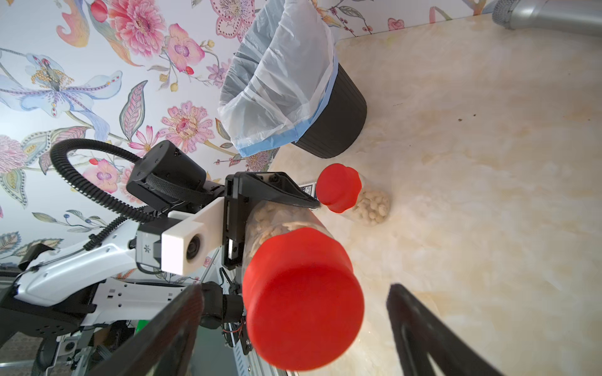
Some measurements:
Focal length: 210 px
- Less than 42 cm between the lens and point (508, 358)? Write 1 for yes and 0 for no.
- 1
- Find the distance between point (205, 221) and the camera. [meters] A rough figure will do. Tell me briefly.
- Looking through the camera, point (205, 221) is about 0.20 m away.
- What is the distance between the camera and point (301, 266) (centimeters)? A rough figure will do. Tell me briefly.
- Point (301, 266) appears at a camera distance of 10 cm.
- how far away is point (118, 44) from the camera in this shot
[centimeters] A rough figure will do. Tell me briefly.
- The camera is separated from point (118, 44) by 52 cm.
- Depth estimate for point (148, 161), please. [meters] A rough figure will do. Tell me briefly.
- The range from the camera to point (148, 161) is 0.25 m.
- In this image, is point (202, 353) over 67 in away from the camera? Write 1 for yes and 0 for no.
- 0
